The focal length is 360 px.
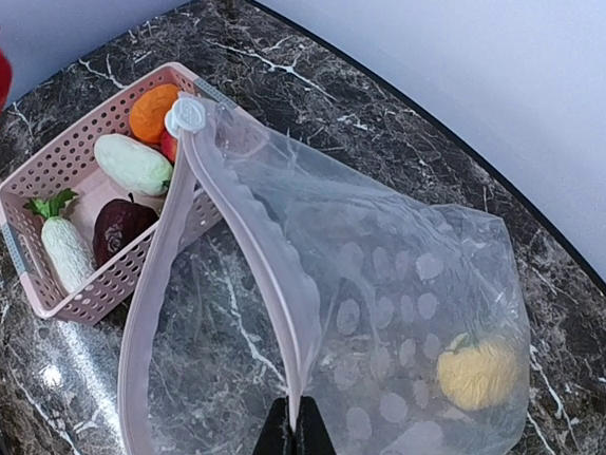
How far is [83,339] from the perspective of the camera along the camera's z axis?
0.34 metres

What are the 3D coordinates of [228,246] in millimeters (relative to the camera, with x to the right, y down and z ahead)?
(-82, 21, 392)

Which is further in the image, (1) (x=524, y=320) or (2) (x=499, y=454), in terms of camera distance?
(1) (x=524, y=320)

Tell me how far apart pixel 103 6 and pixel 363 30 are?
0.52m

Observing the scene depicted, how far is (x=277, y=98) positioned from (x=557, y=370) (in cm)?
51.3

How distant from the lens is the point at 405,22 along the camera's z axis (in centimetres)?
44.0

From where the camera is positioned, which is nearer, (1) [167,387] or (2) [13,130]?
(1) [167,387]

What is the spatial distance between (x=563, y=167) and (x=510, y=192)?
0.09 metres

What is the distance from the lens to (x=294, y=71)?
1.742 ft

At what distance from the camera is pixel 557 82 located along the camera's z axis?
317mm

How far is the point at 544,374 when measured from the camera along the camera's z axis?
0.32m

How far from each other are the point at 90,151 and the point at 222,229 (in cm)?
21.3

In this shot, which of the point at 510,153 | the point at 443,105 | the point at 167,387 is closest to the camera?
the point at 167,387

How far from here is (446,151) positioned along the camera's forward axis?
0.46 metres

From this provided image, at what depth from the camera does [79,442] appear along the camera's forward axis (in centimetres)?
28.3

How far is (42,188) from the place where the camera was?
0.38 m

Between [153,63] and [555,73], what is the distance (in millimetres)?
604

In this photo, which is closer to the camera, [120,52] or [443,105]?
[443,105]

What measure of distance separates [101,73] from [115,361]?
0.50m

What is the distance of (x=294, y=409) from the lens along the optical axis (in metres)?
0.09

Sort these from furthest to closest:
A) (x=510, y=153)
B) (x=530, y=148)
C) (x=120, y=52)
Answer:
(x=120, y=52)
(x=510, y=153)
(x=530, y=148)

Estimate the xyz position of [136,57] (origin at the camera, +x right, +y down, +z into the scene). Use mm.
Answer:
(-302, -312, 564)

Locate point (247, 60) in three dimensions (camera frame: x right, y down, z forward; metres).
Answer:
(-0.089, -0.273, 0.545)
